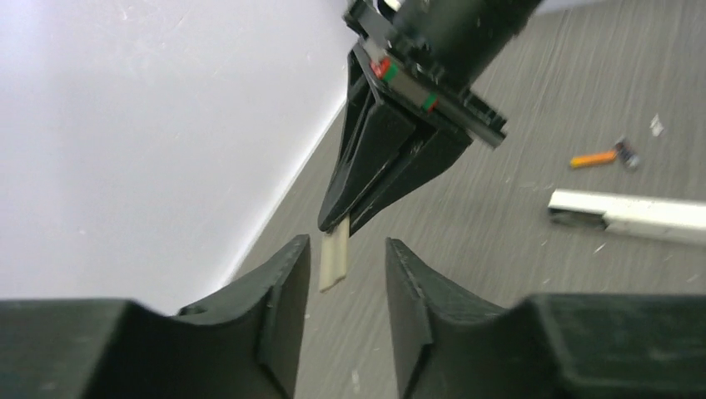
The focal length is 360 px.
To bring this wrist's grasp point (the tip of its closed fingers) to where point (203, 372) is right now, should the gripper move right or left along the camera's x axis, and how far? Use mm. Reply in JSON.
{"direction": "left", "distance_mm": 19}

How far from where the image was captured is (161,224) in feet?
1.897

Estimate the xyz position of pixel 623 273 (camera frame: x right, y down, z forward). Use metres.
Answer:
(0.255, 0.068, 0.334)

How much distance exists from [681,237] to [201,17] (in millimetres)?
698

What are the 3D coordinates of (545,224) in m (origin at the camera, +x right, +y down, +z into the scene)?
(0.217, 0.027, 0.402)

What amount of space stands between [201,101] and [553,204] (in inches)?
21.53

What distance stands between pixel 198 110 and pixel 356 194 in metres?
0.516

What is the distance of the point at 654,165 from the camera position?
37.8 centimetres

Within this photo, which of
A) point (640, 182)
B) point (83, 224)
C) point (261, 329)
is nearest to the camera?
point (261, 329)

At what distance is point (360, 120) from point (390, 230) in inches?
13.04

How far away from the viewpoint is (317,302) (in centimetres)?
50.8

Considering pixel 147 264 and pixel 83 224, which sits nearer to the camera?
pixel 83 224

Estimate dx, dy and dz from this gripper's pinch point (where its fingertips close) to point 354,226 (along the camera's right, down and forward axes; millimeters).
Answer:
(4, -4, 43)

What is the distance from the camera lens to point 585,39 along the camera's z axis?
1.769 feet

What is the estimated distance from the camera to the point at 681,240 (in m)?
0.324

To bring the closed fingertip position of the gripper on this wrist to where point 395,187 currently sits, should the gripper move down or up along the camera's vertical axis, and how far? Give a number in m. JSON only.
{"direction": "up", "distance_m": 0.025}

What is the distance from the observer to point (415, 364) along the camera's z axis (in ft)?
0.256

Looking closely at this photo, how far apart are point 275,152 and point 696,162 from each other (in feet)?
2.026

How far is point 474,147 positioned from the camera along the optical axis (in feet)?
1.727

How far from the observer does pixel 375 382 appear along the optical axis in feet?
1.300

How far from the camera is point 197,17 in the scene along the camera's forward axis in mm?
586

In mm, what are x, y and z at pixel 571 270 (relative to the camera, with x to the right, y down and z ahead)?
(220, 71, 359)

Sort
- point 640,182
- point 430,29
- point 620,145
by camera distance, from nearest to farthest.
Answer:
point 430,29, point 640,182, point 620,145

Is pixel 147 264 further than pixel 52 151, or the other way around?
pixel 147 264

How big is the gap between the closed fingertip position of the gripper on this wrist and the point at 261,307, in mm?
74

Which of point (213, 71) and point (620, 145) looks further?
point (213, 71)

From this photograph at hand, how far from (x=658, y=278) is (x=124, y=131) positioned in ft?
2.200
